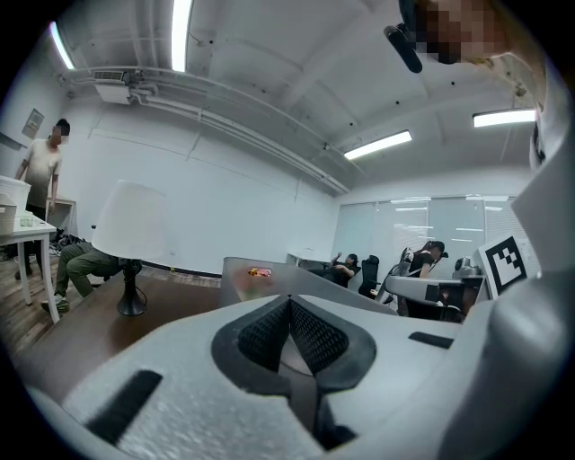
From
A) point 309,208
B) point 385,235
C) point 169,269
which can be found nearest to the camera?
point 169,269

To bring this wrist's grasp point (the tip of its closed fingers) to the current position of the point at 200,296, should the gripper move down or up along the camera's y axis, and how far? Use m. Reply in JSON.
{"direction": "down", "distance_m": 0.224}

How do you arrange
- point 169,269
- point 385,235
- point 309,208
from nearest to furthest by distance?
point 169,269 < point 385,235 < point 309,208

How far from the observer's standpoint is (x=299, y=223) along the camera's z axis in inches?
131.97

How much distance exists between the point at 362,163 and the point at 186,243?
181.76 inches

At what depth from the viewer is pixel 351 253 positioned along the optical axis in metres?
3.118

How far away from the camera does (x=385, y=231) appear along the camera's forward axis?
253.0 cm

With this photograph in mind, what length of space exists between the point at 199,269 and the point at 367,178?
4.382 meters

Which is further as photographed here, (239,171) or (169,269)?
(239,171)

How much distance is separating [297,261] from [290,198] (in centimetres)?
150.9

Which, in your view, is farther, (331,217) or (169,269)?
(331,217)

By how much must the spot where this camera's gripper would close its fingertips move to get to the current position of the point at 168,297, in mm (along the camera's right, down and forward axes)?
(-450, 198, 265)

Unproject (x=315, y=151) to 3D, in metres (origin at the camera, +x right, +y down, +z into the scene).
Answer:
(0.732, -2.049, 3.192)

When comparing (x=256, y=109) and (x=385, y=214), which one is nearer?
(x=256, y=109)

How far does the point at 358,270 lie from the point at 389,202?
165.0cm

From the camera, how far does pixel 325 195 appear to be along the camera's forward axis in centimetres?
377.9

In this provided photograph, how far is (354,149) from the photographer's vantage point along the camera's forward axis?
6.769 feet

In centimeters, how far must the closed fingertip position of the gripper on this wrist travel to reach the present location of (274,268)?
33.7

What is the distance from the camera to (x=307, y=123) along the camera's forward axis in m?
2.612

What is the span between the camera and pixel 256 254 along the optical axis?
9.330 ft

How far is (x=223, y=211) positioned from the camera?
2.451 metres

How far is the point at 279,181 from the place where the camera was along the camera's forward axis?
10.010 ft

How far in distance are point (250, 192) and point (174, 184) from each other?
145.4 cm

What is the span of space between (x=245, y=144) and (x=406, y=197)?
11.770 ft

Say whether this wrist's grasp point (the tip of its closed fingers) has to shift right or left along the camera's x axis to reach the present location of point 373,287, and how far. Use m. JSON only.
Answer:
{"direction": "right", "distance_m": 1.567}

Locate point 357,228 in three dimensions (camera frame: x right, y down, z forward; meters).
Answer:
(1.722, -0.038, 3.143)

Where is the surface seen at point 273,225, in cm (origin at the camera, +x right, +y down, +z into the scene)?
(-31.3, -11.4, 300.8)
